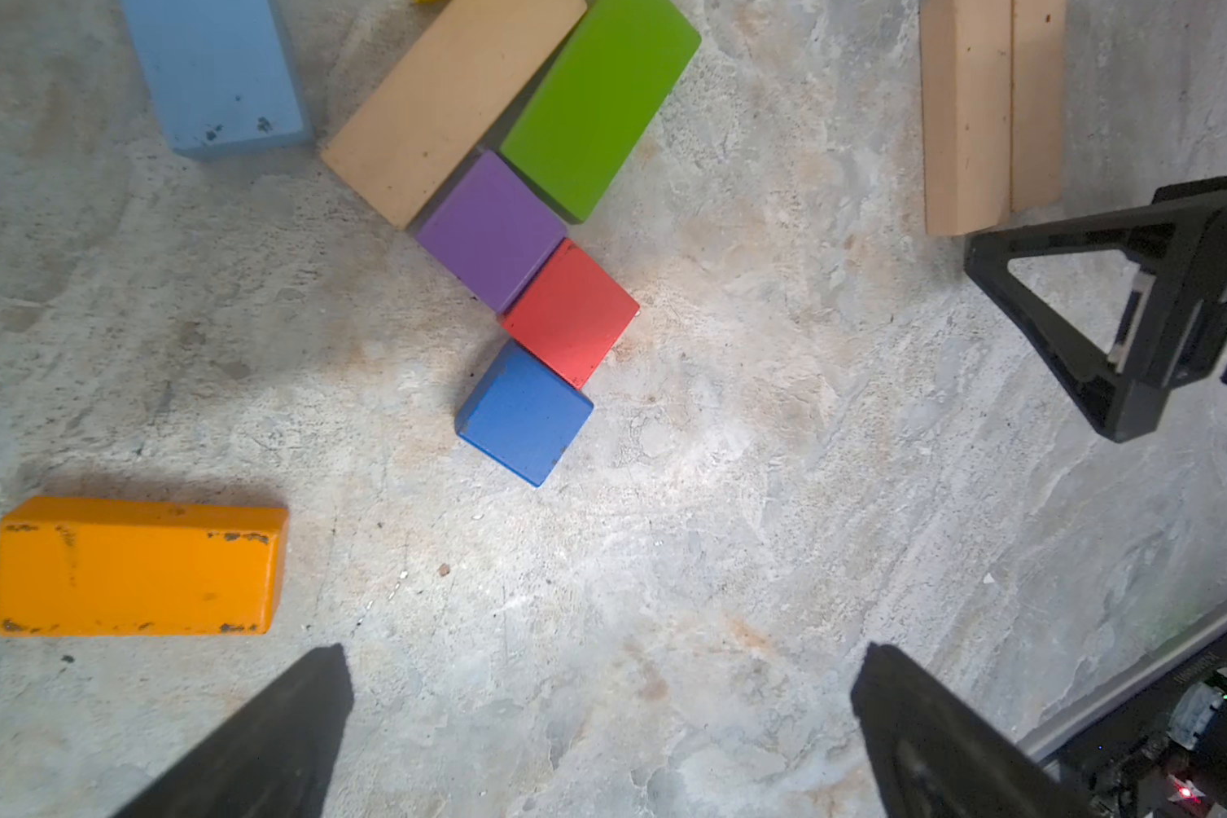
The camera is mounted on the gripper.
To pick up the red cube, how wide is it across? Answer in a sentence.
Edge to edge, the red cube spans 3 cm.
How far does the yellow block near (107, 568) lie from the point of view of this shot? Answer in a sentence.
The yellow block near (107, 568) is at a depth of 13 cm.
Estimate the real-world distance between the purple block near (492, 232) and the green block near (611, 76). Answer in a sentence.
The distance of the purple block near (492, 232) from the green block near (611, 76) is about 5 cm.
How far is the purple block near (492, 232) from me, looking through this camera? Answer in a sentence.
The range from the camera to the purple block near (492, 232) is 15 cm.
